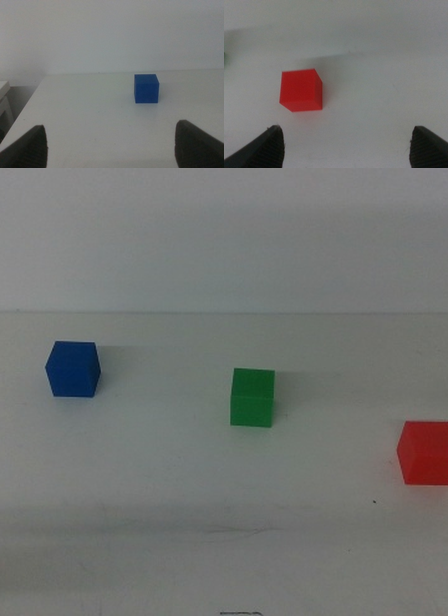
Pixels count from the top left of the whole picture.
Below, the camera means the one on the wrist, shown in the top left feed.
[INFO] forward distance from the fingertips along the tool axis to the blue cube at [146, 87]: 32.7 cm
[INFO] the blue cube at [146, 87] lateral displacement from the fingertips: right: 8.6 cm
